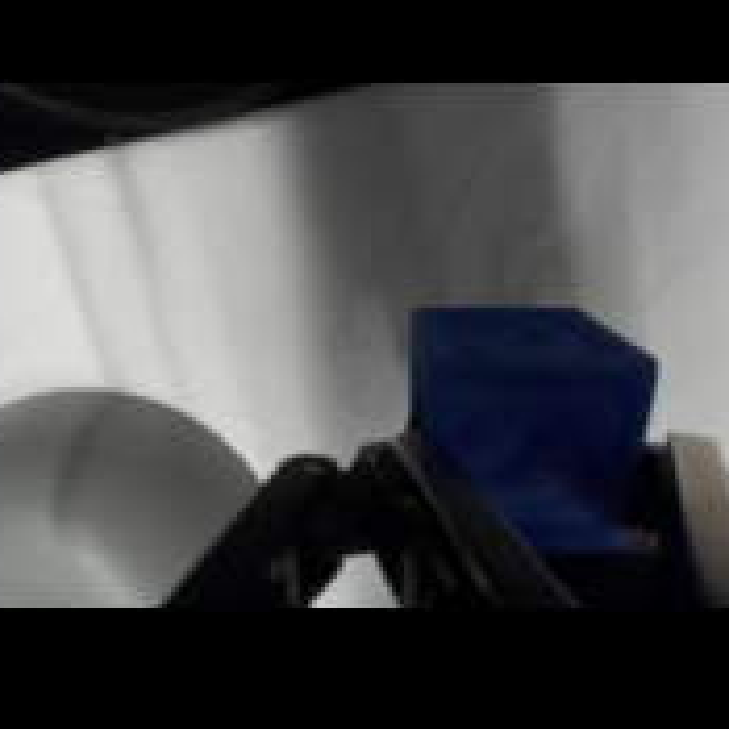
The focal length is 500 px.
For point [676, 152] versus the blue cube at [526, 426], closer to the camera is the blue cube at [526, 426].
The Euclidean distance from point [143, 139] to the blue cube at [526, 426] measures 0.188 m.
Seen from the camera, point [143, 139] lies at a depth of 0.208 m.
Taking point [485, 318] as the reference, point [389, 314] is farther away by 0.068 m.
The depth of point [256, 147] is 0.205 m.
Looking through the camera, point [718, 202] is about 0.195 m away.
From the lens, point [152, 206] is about 0.213 m away.
